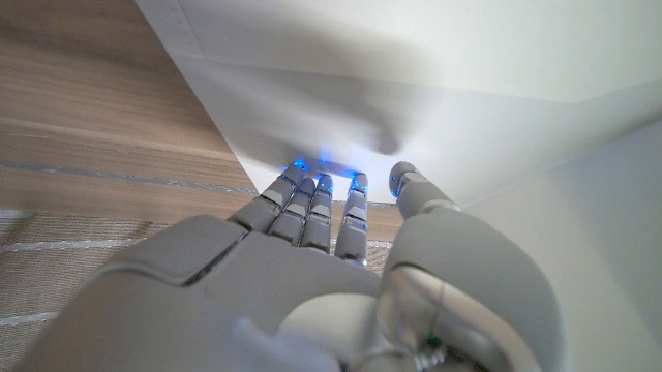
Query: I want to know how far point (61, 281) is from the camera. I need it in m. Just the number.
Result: 0.406
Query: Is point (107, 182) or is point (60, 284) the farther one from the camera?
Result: point (60, 284)
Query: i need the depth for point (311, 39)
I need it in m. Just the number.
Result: 0.079
